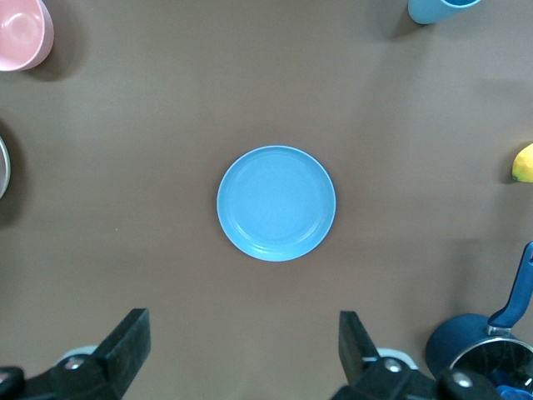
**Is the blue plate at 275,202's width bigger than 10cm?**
yes

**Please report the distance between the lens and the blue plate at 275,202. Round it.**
55cm

